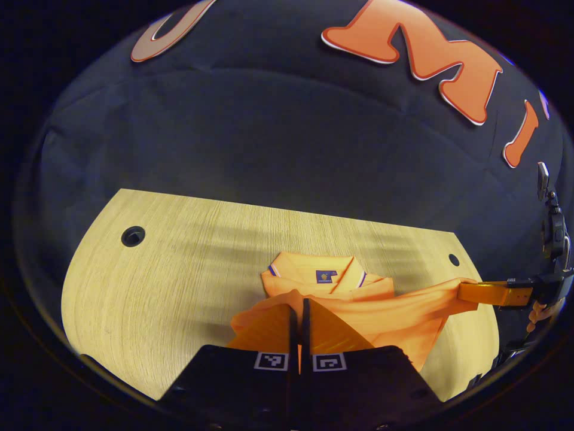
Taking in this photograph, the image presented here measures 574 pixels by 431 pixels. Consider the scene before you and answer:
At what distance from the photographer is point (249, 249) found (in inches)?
12.94

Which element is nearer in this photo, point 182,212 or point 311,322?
point 311,322

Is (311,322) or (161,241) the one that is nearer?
(311,322)

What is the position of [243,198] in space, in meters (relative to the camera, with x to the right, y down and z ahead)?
(-0.096, -0.043, 0.412)

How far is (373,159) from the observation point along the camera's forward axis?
329mm

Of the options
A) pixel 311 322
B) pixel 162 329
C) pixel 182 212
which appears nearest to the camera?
pixel 311 322

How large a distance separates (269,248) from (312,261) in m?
0.082

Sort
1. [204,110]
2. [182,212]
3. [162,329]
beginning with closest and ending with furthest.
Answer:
1. [162,329]
2. [204,110]
3. [182,212]

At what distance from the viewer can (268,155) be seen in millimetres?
334

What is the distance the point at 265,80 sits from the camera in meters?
0.223

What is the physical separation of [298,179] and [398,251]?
11.88 inches

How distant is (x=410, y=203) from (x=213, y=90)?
50.9 cm

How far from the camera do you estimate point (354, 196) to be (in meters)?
0.406

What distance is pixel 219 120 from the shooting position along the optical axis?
0.276 metres

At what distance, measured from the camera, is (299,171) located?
1.193 feet

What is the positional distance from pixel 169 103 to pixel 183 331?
412 millimetres

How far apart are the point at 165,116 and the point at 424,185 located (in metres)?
0.576

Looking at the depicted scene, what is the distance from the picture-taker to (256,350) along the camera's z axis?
71 mm

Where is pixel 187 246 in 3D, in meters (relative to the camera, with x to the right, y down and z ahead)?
(-0.177, 0.060, 0.303)

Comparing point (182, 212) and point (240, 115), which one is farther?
point (182, 212)

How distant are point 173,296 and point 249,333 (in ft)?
0.696

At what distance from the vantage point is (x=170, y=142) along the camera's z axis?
0.297 meters

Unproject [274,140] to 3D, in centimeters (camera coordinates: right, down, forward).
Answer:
(-2.4, -14.7, 31.0)
